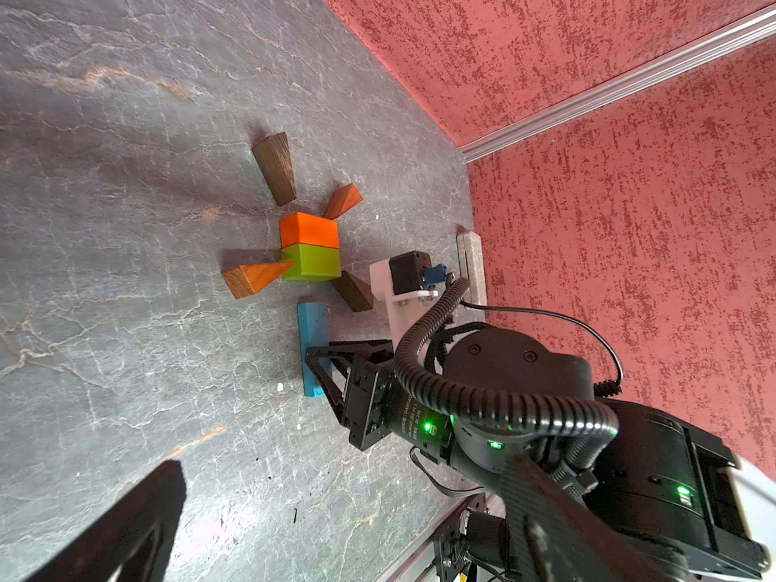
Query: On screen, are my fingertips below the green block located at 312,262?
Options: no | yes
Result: yes
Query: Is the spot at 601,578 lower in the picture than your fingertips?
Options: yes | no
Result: yes
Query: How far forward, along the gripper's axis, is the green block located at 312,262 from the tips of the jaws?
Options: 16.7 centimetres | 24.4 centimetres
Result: 24.4 centimetres
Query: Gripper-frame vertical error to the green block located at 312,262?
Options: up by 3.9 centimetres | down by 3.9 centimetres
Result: down by 3.9 centimetres
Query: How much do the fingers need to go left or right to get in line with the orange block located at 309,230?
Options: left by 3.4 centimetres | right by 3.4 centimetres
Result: left by 3.4 centimetres
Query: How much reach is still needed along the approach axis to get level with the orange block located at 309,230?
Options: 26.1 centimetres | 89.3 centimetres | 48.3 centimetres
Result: 26.1 centimetres
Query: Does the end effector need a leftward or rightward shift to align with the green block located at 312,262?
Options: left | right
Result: left
